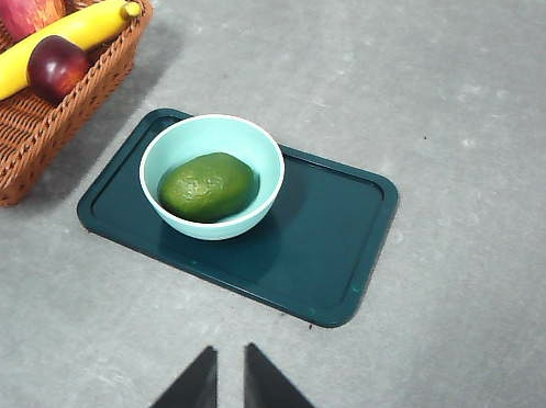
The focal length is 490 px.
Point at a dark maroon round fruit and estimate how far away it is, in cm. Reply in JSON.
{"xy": [59, 64], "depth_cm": 48.2}
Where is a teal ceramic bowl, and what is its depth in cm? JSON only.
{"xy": [199, 135], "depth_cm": 44.8}
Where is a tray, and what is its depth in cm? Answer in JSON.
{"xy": [305, 261], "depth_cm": 42.9}
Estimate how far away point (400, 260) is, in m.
0.430
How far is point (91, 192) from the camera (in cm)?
47.5
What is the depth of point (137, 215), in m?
0.463
